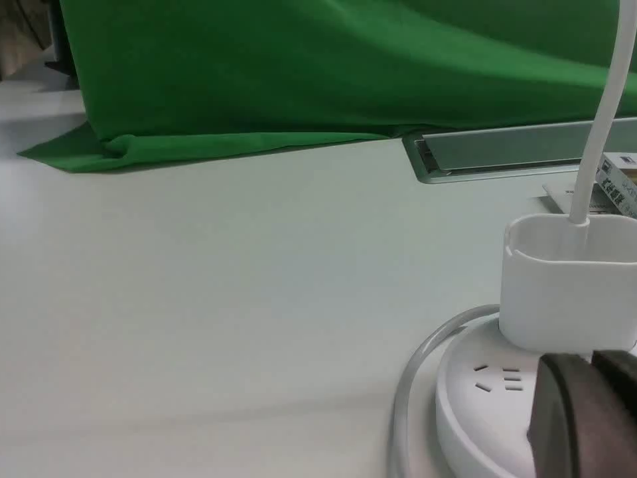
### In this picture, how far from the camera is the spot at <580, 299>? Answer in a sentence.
The spot at <580, 299> sits about 27.3 centimetres away.

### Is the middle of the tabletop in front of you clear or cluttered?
Clear

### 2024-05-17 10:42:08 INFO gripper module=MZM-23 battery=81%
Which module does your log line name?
The log line names module MZM-23.

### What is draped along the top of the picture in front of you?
A green cloth

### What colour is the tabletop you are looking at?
White

